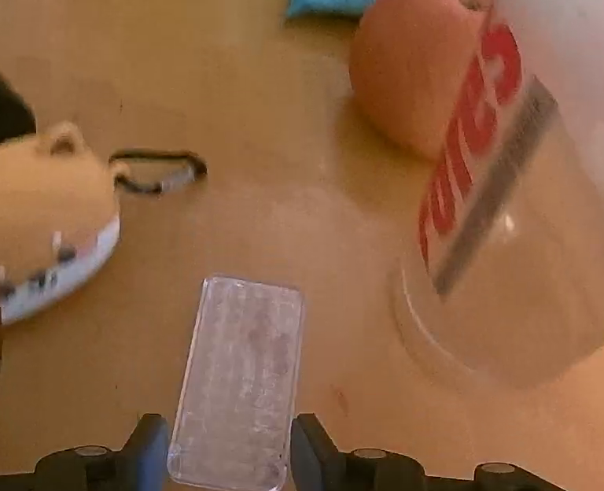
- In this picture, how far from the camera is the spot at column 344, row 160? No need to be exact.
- 23cm
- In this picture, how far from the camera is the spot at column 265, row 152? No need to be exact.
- 23cm
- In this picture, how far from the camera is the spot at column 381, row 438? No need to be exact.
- 18cm
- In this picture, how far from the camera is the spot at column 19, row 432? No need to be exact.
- 16cm
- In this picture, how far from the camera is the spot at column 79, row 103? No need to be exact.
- 24cm
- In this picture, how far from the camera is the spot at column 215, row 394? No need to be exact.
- 16cm
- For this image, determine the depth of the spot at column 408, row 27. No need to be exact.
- 20cm
